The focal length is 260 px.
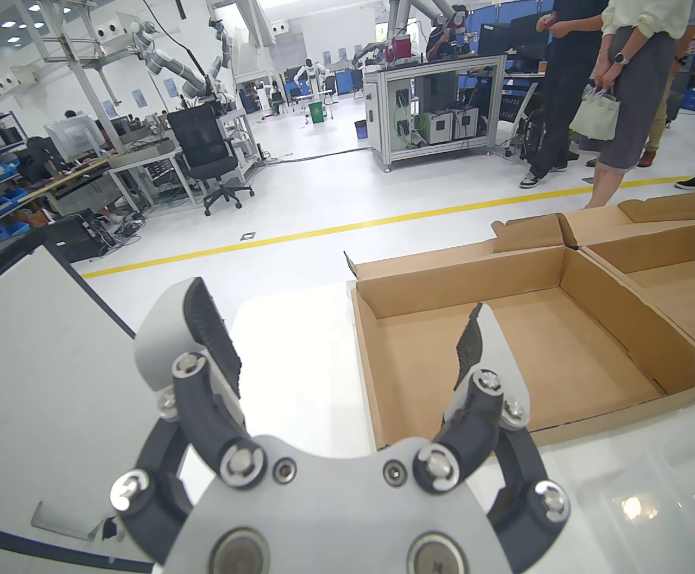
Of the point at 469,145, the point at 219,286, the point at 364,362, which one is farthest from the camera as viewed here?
the point at 469,145

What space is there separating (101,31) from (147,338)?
5203 mm

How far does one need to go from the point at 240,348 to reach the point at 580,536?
17.16 inches

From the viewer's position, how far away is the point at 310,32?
5050 millimetres

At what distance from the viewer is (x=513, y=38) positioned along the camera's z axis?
7.143 ft

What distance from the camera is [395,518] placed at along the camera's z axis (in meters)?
0.05

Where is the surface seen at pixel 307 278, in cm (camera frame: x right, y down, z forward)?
(-20.4, -8.7, 172.0)

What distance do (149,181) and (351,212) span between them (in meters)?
3.18

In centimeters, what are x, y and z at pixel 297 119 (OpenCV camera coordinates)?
(-99.0, -417.9, 615.9)

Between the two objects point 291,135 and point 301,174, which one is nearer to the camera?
point 301,174

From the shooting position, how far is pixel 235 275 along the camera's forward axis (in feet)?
6.20

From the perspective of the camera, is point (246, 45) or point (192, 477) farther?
point (246, 45)

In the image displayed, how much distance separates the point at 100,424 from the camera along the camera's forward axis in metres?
0.43

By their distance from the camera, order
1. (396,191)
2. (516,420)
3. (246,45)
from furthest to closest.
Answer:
(246,45)
(396,191)
(516,420)

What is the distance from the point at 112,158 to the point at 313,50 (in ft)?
15.70

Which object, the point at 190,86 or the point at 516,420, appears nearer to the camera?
the point at 516,420

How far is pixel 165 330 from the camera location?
3.24 inches

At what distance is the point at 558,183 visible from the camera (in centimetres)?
209.1

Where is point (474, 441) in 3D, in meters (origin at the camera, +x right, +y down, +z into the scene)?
(0.036, 0.040, 0.067)

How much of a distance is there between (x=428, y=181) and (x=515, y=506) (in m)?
2.86

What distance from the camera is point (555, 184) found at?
82.31 inches

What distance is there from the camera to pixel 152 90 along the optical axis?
12.790 feet

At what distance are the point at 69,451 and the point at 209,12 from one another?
16.025 feet
